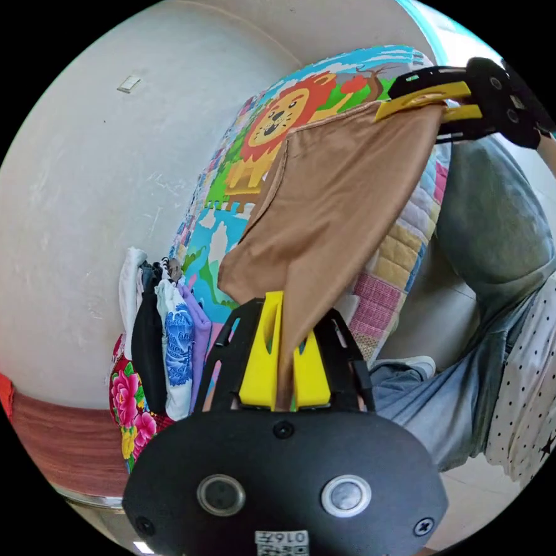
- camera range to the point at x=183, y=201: 1018 millimeters.
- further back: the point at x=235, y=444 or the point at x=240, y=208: The point at x=240, y=208.
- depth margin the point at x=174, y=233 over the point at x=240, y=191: 555 millimeters.
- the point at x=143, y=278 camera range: 652 millimeters.
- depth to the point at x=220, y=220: 585 millimeters.
